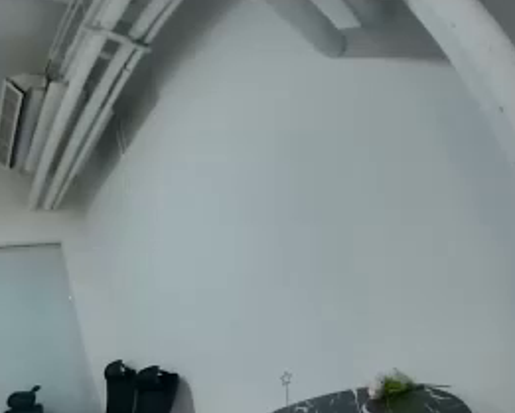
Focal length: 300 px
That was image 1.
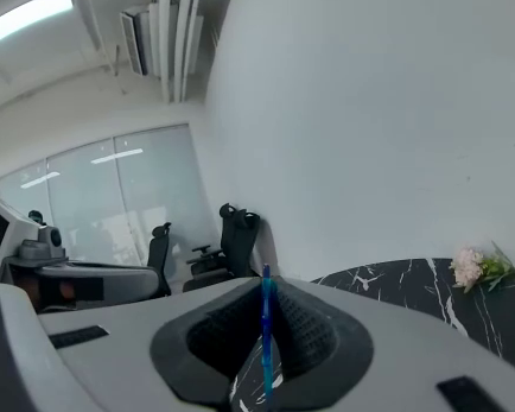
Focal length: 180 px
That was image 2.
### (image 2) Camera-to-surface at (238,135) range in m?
Somewhere near 1.61 m.

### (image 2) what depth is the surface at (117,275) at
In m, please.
The camera is 0.12 m from the surface at (117,275).

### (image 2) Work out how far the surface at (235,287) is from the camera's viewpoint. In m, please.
0.10 m, roughly.

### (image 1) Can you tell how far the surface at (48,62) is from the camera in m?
The camera is 1.96 m from the surface at (48,62).

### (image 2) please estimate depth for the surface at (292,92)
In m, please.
Depth: 0.82 m.

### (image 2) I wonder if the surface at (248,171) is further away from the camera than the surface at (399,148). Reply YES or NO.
YES.

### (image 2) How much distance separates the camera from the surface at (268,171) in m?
Somewhere near 1.31 m.

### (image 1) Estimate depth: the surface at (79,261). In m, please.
Approximately 2.76 m.

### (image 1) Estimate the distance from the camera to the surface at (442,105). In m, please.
Close to 1.09 m.

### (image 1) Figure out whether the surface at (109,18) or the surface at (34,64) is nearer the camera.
The surface at (109,18), by the look of it.

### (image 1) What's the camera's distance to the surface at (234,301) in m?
The surface at (234,301) sits about 1.61 m away.

